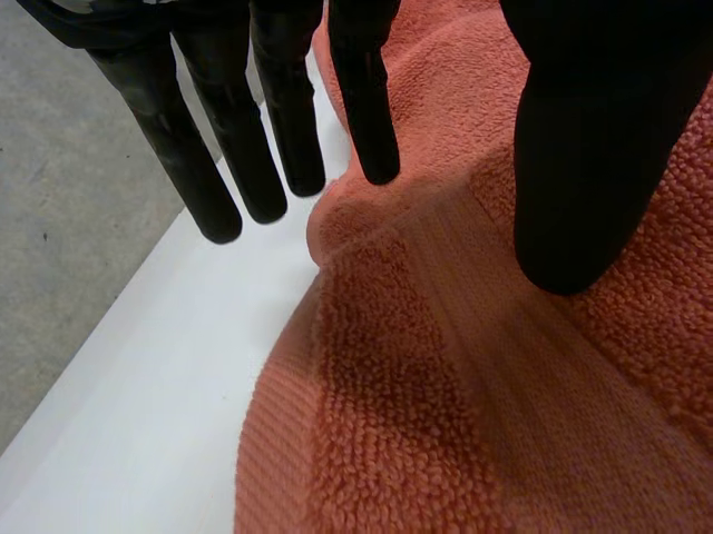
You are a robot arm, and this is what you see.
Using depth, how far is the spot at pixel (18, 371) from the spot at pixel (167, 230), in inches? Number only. 8.8
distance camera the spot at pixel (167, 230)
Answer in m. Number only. 0.560
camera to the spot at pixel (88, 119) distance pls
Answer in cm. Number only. 50.0
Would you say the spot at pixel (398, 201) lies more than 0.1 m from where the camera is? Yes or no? yes
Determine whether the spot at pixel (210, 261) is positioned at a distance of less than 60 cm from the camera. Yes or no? yes
